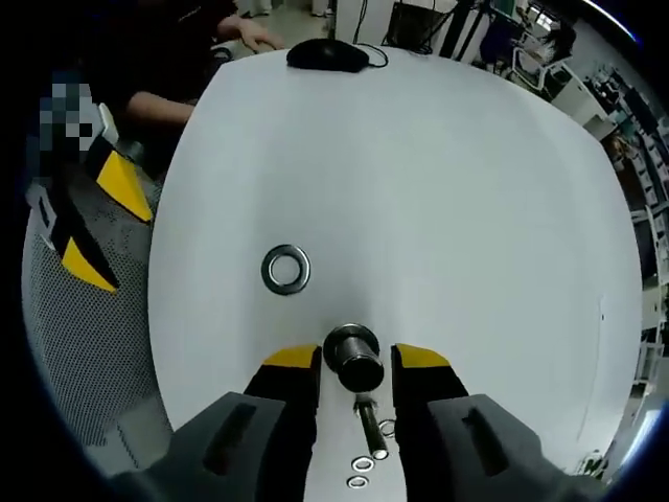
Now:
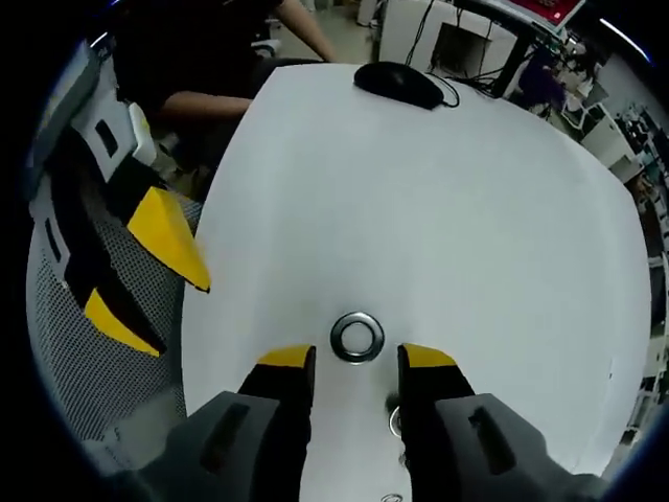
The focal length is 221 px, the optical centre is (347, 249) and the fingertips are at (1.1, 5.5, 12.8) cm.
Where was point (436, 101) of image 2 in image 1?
[363, 65]
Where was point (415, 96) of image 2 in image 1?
[344, 64]
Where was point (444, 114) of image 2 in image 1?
[375, 76]
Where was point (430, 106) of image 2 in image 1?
[356, 69]
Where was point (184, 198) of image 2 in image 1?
[142, 173]
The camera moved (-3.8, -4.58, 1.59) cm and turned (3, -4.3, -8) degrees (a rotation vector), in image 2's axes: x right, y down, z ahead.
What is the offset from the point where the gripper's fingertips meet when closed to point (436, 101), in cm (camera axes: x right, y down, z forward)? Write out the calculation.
In image 1: (363, 65)
Lens distortion: too large to triangulate
Depth by eye ~ 20.5 cm
Right of the camera ~ 10.6 cm
Down from the camera ~ -17.6 cm
Offset = (right, down, depth) - fingertips = (10.6, -17.6, 20.5) - (1.1, 5.5, 12.8) = (9.5, -23.1, 7.7) cm
Between the fingers? no
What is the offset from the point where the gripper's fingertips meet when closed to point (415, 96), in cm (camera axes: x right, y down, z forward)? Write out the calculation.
In image 1: (344, 64)
Lens distortion: too large to triangulate
Depth by eye ~ 20.5 cm
Right of the camera ~ 8.0 cm
Down from the camera ~ -17.9 cm
Offset = (right, down, depth) - fingertips = (8.0, -17.9, 20.5) - (1.1, 5.5, 12.8) = (6.9, -23.4, 7.7) cm
Between the fingers? no
